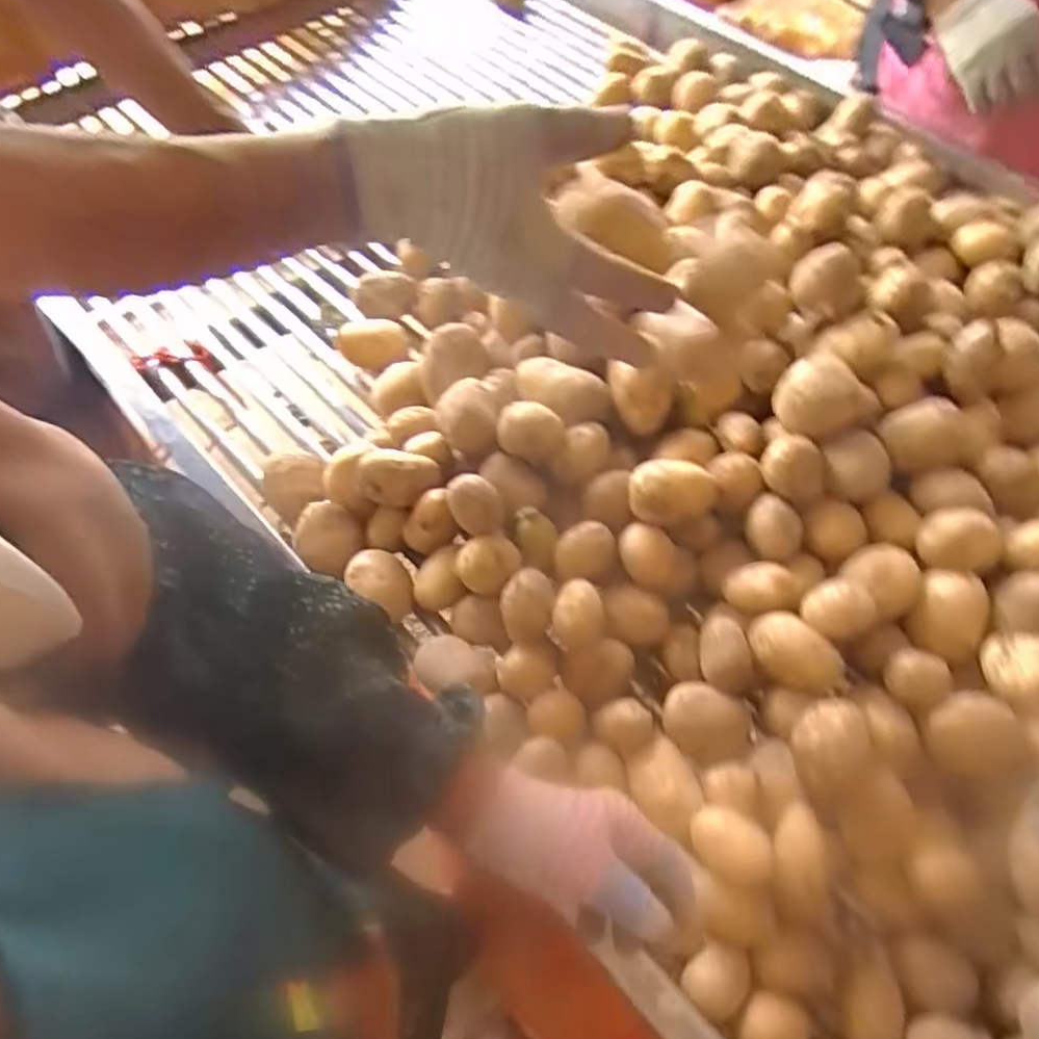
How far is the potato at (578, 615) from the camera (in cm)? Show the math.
Edges: (578, 579), (578, 650)
Physical size ≈ 6.0 cm
Apparent size = 650 − 579 = 71 px
Focal length ≈ 660 px
Distance = focal length × physical size / apparent size = 660 × 6.0 / 71 = 55.8 cm
